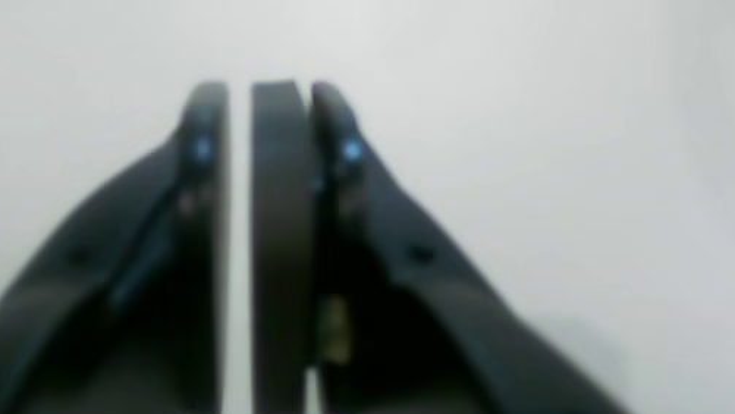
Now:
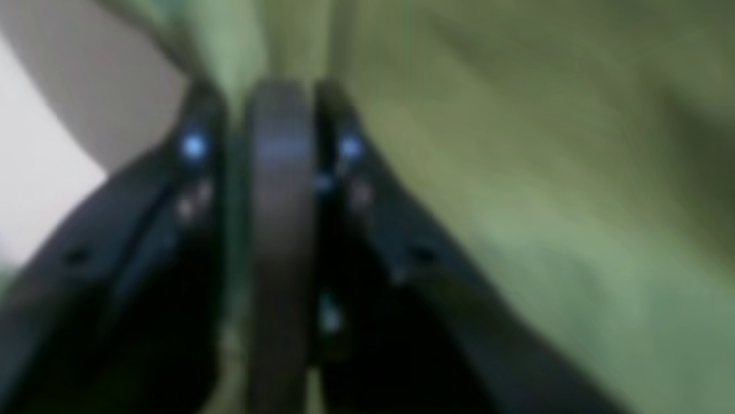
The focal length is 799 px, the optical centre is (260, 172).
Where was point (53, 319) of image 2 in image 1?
on the gripper
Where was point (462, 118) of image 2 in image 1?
out of view
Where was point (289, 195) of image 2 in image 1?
moved
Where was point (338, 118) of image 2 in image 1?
on the gripper
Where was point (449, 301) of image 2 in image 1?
on the gripper
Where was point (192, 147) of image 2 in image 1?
on the gripper
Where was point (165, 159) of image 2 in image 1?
on the gripper
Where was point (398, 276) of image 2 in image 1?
on the gripper
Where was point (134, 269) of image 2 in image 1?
on the gripper
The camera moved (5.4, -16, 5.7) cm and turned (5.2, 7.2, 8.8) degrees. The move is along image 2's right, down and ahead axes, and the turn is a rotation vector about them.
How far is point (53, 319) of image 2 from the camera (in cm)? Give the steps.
In image 1: it moves with the camera, so can't triangulate
Depth by eye ≈ 7.4 cm
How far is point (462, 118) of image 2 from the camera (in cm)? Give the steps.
In image 1: out of view, so can't triangulate
Depth by eye ≈ 14.2 cm
